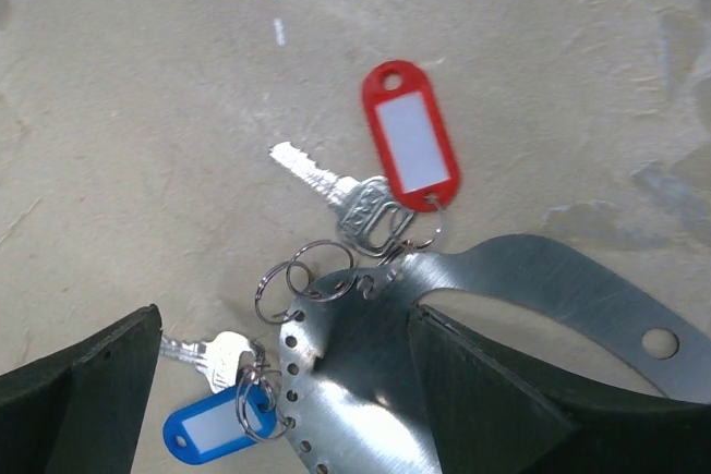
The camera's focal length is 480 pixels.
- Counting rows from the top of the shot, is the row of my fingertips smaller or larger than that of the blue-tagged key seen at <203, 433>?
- Smaller.
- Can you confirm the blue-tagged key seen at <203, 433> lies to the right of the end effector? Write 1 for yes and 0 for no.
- 0
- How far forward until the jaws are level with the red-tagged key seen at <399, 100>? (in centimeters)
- 4.8 cm.
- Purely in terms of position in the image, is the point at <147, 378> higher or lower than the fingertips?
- Lower.
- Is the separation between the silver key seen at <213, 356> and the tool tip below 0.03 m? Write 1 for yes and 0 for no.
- 0
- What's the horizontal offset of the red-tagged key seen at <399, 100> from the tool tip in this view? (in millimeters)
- Right 37 mm.
